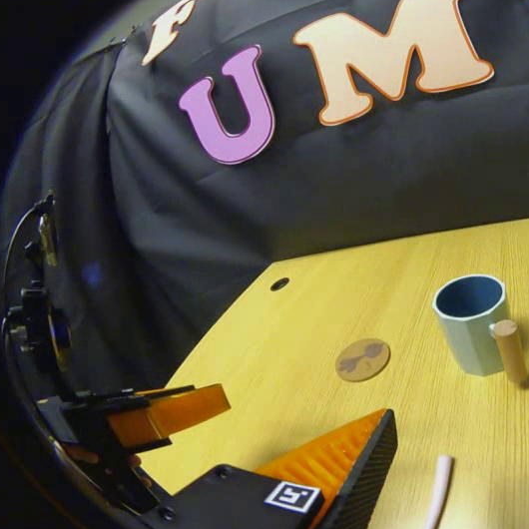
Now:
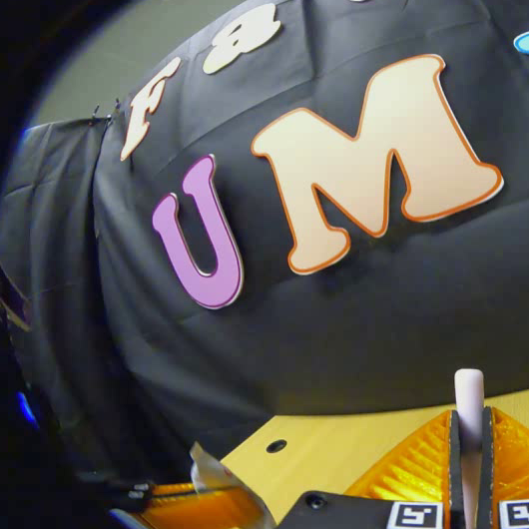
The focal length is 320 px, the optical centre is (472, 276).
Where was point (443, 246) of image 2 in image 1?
[443, 110]
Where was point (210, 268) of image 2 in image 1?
[239, 129]
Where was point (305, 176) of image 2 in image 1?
[342, 58]
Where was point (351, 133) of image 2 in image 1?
[383, 31]
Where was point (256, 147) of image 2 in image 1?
[297, 38]
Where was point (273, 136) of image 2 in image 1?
[315, 31]
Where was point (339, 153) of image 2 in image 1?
[371, 44]
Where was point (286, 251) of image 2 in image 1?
[318, 109]
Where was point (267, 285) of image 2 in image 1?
[294, 136]
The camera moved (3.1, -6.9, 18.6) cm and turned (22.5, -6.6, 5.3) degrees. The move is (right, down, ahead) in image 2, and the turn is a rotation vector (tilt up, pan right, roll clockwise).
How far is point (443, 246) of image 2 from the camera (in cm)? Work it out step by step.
In image 1: (443, 110)
Lens distortion: too large to triangulate
Depth ~ 43.7 cm
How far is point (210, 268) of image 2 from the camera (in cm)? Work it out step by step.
In image 1: (239, 129)
Lens distortion: too large to triangulate
Depth ~ 44.6 cm
